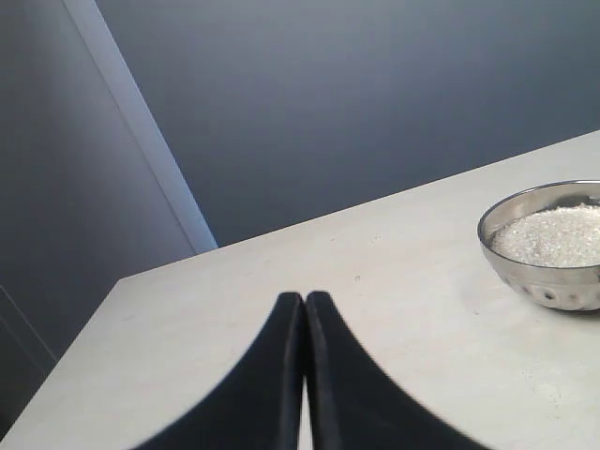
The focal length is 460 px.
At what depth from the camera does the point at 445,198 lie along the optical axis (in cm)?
65.8

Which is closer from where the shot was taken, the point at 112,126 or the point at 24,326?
the point at 112,126

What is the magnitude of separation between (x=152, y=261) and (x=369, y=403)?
1.086 m

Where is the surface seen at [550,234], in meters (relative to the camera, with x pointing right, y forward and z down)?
(0.242, 0.446, 0.029)

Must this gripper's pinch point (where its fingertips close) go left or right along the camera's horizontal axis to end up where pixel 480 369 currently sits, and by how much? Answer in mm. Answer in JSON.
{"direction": "right", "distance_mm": 144}

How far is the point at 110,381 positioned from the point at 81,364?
8.2 cm

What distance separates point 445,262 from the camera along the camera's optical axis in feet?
1.691

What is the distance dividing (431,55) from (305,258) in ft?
1.714

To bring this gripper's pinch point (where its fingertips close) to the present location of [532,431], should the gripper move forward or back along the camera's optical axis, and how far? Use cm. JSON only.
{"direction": "forward", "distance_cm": 19.3}

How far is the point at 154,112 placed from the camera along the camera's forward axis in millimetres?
959

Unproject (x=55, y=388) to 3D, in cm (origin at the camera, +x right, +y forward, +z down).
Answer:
(-29.1, 56.0, 22.2)

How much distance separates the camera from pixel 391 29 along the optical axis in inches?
35.01

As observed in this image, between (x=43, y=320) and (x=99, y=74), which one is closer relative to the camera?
(x=99, y=74)

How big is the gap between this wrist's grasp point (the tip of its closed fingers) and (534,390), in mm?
296

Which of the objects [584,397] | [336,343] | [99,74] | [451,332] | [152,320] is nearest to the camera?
[336,343]

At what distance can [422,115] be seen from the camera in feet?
3.164

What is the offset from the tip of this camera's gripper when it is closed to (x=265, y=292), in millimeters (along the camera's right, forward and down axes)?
(-43, 469, 82)

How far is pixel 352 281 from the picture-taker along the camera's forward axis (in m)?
0.544

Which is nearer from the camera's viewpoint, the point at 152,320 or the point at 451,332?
the point at 451,332

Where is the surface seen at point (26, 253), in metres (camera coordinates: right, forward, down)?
(-0.633, 1.088, 0.115)

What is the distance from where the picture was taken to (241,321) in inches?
21.74

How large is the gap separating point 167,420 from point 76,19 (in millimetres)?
772

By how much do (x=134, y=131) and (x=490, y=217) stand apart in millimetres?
760

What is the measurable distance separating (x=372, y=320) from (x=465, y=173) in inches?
13.62

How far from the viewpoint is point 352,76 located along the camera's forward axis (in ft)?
3.038

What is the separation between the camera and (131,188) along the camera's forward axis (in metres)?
1.030

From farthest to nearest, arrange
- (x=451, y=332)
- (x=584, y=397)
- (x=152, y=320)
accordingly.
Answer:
(x=152, y=320) > (x=451, y=332) > (x=584, y=397)
